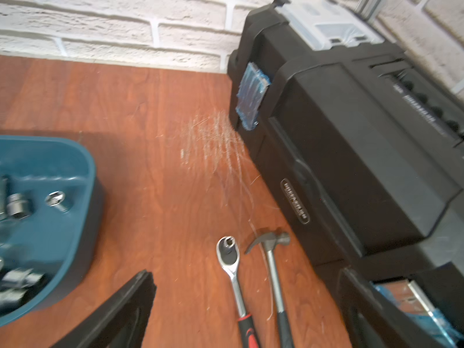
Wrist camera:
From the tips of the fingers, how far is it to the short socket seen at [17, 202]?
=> Estimated at 12 inches.
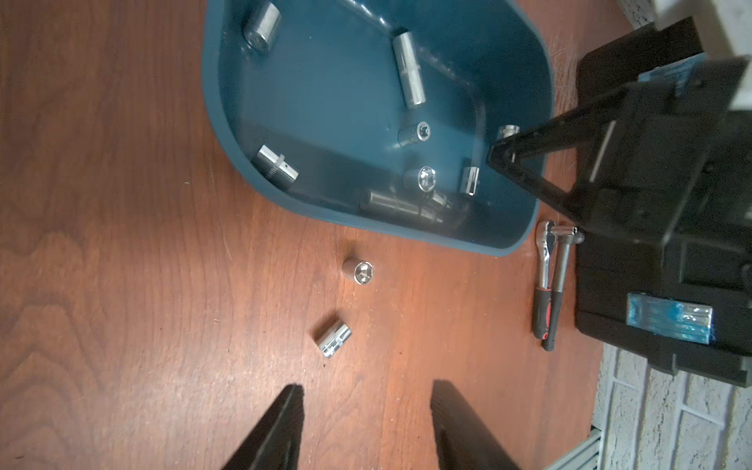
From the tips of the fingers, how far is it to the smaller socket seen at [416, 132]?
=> Estimated at 7 inches.
